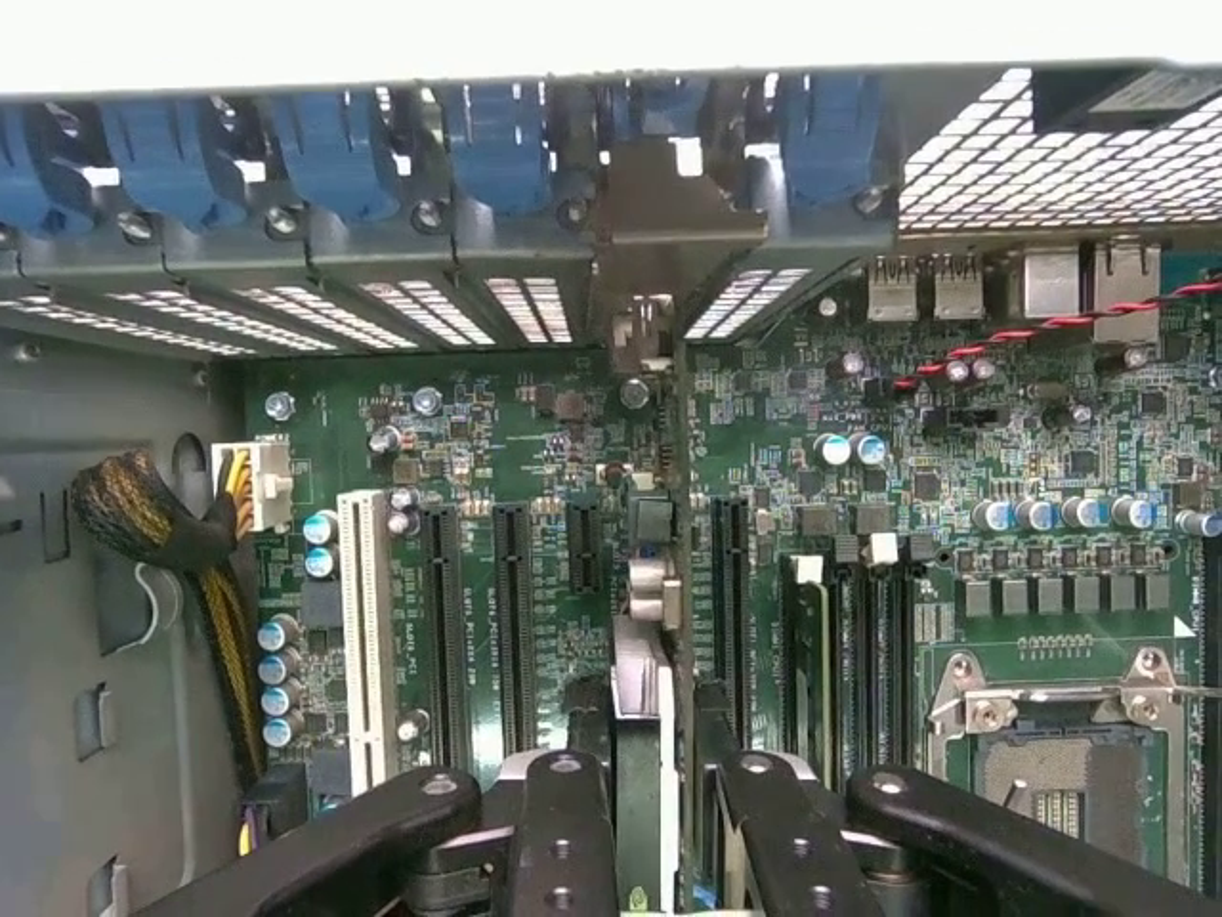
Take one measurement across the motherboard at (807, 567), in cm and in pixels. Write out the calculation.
Actual size ≈ 27.6 cm
Opposite edges: (259, 537), (1204, 590)
Size in pixels = √((1204 - 259)² + (590 - 537)²) = 946 px
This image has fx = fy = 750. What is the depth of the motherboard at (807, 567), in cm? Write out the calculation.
Distance = focal length × actual size / size in pixels = 750 × 27.6 / 946 = 21.9 cm
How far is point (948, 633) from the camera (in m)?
0.22
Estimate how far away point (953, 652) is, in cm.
21.8
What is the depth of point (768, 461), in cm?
21.5
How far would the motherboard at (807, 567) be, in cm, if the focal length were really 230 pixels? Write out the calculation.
Distance = focal length × actual size / size in pixels = 230 × 27.6 / 946 = 6.7 cm
